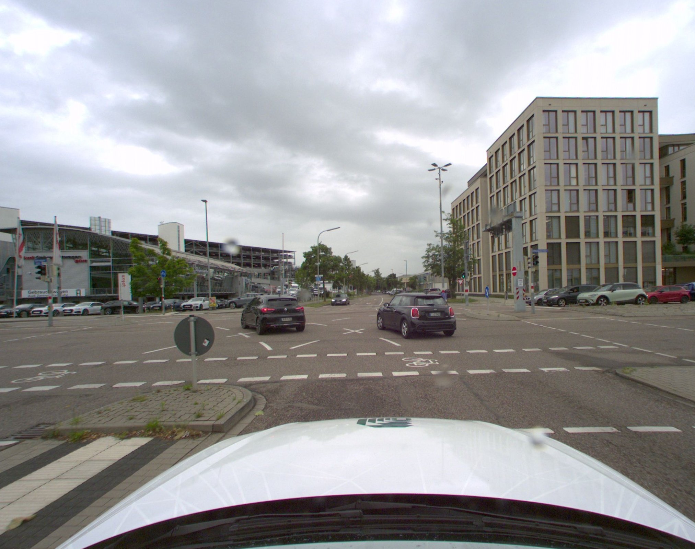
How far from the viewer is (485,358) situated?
7051mm

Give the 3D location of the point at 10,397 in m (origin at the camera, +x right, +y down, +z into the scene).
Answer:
(-5.28, 1.94, 5.73)

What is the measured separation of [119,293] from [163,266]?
37.3 feet

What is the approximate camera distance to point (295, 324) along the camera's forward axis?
12016mm

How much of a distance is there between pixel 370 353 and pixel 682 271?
61983mm

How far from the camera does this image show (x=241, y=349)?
9312 mm

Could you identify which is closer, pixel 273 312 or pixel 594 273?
pixel 273 312

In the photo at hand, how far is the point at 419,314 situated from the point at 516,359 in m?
3.38

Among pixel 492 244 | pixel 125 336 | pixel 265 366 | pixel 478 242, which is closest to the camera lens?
pixel 265 366

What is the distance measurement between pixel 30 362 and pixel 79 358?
0.93 metres

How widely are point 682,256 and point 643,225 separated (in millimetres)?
9644

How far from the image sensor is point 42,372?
7599mm

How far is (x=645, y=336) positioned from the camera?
9.12 m

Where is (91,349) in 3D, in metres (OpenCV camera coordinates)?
(-7.40, 2.18, 10.39)

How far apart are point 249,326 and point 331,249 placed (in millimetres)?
30952

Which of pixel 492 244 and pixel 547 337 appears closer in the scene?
pixel 547 337

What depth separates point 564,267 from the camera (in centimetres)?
4168

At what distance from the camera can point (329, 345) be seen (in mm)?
9336

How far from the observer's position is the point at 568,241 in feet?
138

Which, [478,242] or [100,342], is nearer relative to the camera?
[100,342]

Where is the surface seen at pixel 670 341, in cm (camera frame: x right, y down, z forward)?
(884, 180, 820)

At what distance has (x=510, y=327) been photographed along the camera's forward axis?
1173 cm

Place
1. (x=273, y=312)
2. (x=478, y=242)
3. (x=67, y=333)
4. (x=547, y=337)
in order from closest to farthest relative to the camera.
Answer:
(x=547, y=337) → (x=273, y=312) → (x=67, y=333) → (x=478, y=242)
